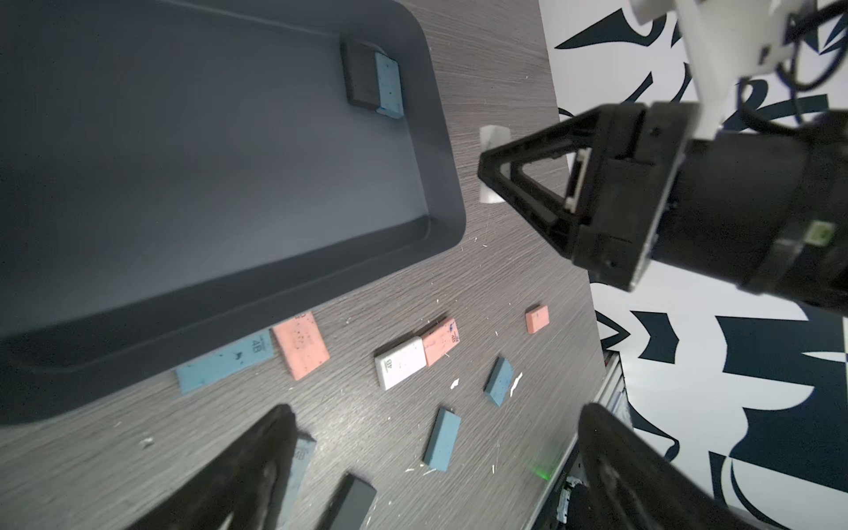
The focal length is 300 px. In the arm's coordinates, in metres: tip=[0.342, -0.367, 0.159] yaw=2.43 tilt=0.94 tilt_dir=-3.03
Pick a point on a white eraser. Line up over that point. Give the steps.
White eraser: at (399, 363)
Spot straight below the gripper: (292, 366)
Gap right in the image ≈ 0.085 m
Gap up in the image ≈ -0.008 m
Image right, in the arm's axes = (cos(yaw), sin(yaw)) = (cos(2.43), sin(2.43)) = (-0.757, 0.653)
Image up, in the arm's axes = (-sin(yaw), cos(yaw)) = (-0.653, -0.757)
Move = gap right × image right + gap up × image up = 0.085 × (-0.757, 0.653) + (-0.008) × (-0.653, -0.757) = (-0.059, 0.062) m
Target = tip + move = (0.342, -0.367) + (-0.059, 0.062) = (0.283, -0.305) m
Length of the move = √((-0.059)² + 0.062²) = 0.086 m
Lined up already (within 0.02 m)? 0.086 ≥ 0.02, so no
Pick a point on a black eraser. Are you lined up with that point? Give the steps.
Black eraser: at (357, 54)
Spot straight below the gripper: (292, 366)
Gap right in the image ≈ 0.029 m
Gap up in the image ≈ 0.220 m
Image right, in the arm's axes = (cos(yaw), sin(yaw)) = (cos(2.43), sin(2.43)) = (-0.757, 0.653)
Image up, in the arm's axes = (-sin(yaw), cos(yaw)) = (-0.653, -0.757)
Move = gap right × image right + gap up × image up = 0.029 × (-0.757, 0.653) + 0.220 × (-0.653, -0.757) = (-0.166, -0.148) m
Target = tip + move = (0.342, -0.367) + (-0.166, -0.148) = (0.176, -0.515) m
Length of the move = √((-0.166)² + (-0.148)²) = 0.222 m
Lined up (within 0.02 m)? 0.222 ≥ 0.02, so no
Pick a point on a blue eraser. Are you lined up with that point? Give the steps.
Blue eraser: at (440, 448)
Spot straight below the gripper: (292, 366)
Gap right in the image ≈ 0.135 m
Gap up in the image ≈ -0.083 m
Image right, in the arm's axes = (cos(yaw), sin(yaw)) = (cos(2.43), sin(2.43)) = (-0.757, 0.653)
Image up, in the arm's axes = (-sin(yaw), cos(yaw)) = (-0.653, -0.757)
Move = gap right × image right + gap up × image up = 0.135 × (-0.757, 0.653) + (-0.083) × (-0.653, -0.757) = (-0.048, 0.151) m
Target = tip + move = (0.342, -0.367) + (-0.048, 0.151) = (0.294, -0.216) m
Length of the move = √((-0.048)² + 0.151²) = 0.158 m
Lined up (within 0.02 m)? 0.158 ≥ 0.02, so no
